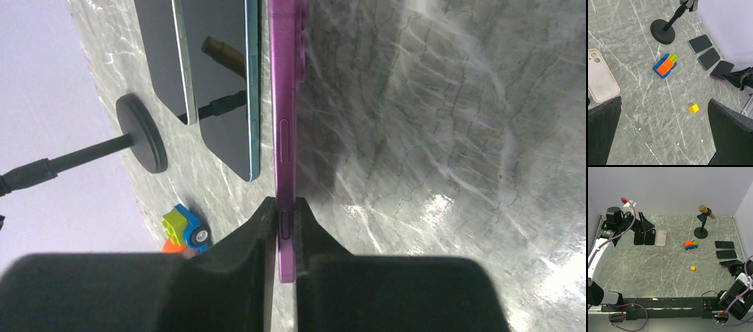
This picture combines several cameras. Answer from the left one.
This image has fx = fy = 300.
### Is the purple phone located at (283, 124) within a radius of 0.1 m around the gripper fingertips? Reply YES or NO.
YES.

